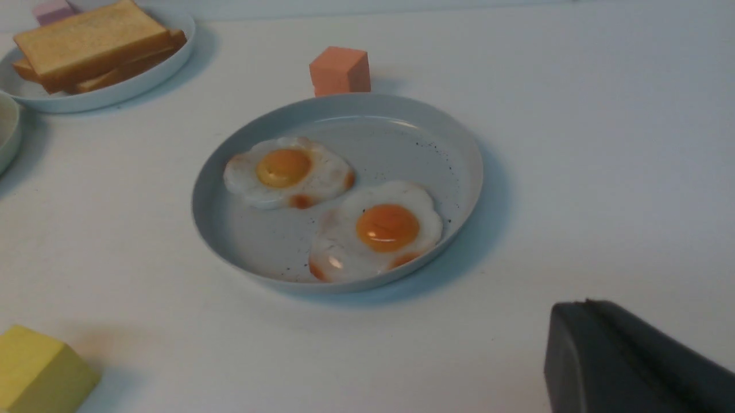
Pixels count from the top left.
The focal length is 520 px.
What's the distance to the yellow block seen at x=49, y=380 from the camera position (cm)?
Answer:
23.6 cm
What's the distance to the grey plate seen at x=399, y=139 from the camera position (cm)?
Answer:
37.9 cm
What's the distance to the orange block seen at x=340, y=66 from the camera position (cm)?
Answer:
40.0 cm
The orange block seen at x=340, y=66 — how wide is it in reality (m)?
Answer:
0.047 m
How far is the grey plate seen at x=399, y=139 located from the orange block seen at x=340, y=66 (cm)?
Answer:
7.7 cm
